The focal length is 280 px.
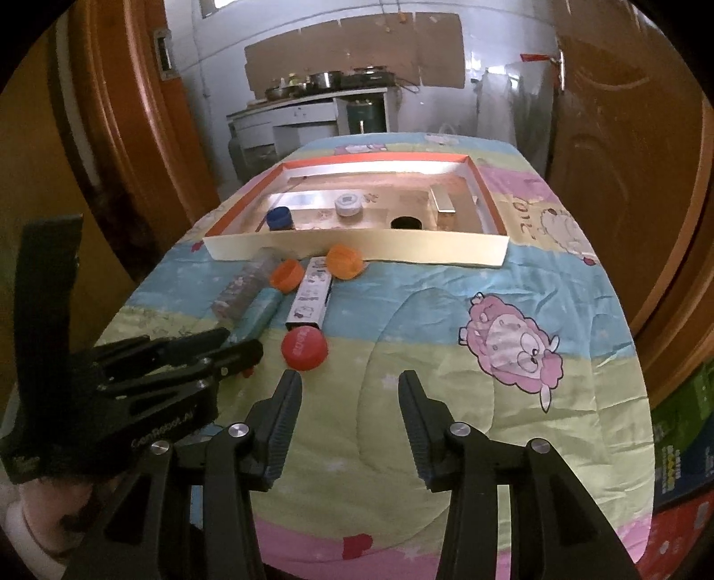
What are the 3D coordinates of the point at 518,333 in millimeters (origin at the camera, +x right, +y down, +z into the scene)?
(117, 20, 168)

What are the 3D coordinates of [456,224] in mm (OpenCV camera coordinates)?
(109, -85, 264)

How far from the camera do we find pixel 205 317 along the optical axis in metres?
0.221

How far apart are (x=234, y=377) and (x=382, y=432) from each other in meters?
0.107

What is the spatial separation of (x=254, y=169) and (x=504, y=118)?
1855 millimetres

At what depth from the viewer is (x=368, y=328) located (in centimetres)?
19.0

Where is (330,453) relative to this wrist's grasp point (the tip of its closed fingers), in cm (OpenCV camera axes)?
(-1.3, 4.4, 0.6)

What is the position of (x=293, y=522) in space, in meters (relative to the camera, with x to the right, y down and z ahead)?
(-0.030, 0.112, 0.108)

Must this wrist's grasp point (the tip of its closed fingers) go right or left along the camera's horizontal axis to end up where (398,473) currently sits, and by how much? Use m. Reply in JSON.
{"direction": "right", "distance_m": 0.023}

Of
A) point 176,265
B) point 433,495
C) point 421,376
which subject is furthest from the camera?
point 176,265

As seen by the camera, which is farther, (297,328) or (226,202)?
(226,202)

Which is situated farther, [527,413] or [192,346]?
[192,346]

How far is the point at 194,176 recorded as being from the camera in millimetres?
346

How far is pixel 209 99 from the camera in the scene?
1.885m

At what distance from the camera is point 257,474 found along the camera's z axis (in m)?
0.062

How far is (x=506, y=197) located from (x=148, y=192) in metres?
0.490

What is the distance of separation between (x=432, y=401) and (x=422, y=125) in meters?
2.206

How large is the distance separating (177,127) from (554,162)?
4.129 ft

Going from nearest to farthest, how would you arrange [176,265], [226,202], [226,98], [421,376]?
[421,376] → [176,265] → [226,202] → [226,98]

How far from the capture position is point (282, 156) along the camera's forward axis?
6.012 ft

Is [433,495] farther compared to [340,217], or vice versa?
[340,217]

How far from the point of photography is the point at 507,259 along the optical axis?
0.718 feet

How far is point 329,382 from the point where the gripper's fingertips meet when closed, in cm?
4.1

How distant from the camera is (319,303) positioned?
199 mm

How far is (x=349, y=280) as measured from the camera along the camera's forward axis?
225mm

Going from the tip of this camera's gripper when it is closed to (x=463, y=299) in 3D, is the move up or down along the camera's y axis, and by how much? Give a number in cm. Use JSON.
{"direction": "up", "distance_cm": 4.1}

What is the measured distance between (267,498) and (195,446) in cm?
7.8
